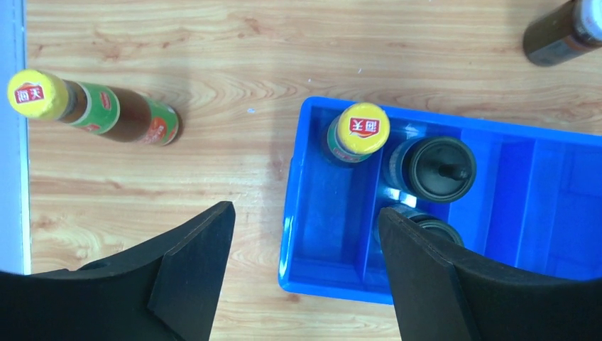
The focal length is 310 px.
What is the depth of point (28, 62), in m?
0.386
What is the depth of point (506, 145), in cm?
37.6
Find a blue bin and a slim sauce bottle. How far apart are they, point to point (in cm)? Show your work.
Blue bin: at (498, 222), depth: about 37.4 cm
Slim sauce bottle: at (111, 111), depth: about 25.4 cm
Offset in the image plane: about 41.5 cm
Depth offset = 37.4 - 25.4 = 12.0 cm
Total distance = sqrt(offset in the image plane^2 + depth offset^2) = sqrt(41.5^2 + 12.0^2) = 43.2 cm
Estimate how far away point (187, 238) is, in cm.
9.8
